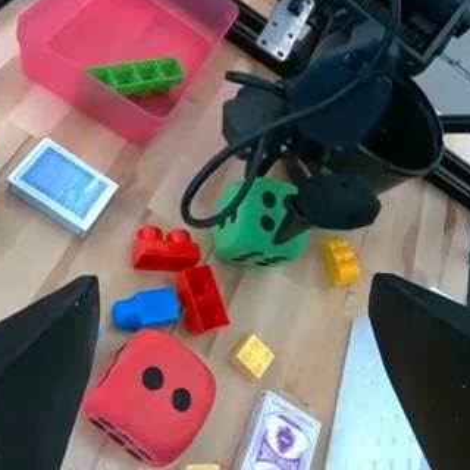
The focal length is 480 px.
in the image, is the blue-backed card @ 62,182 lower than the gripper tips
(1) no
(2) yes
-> 1
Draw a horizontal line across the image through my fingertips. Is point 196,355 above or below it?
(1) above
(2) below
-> 2
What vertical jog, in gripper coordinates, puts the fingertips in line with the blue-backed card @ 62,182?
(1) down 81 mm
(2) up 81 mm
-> 1
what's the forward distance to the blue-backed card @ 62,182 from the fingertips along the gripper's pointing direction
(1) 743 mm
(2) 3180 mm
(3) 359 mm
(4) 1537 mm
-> 3
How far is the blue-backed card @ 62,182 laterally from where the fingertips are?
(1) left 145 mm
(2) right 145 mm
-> 1
